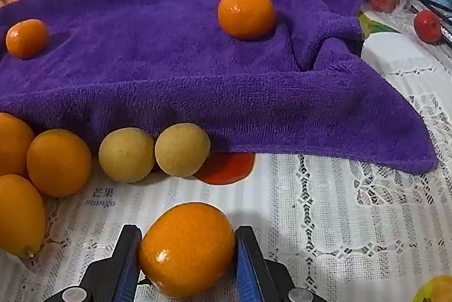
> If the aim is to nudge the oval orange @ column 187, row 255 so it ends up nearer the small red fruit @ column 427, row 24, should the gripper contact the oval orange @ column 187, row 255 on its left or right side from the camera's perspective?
Left.
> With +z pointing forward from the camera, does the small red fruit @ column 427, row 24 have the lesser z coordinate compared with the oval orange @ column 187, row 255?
No.
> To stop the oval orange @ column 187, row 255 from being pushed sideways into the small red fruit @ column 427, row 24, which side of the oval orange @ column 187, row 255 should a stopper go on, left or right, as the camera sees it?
Right.
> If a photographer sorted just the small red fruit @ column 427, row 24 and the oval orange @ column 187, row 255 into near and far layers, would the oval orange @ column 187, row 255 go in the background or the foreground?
The foreground.
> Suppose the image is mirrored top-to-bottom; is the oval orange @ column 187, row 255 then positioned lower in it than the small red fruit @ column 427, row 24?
No.
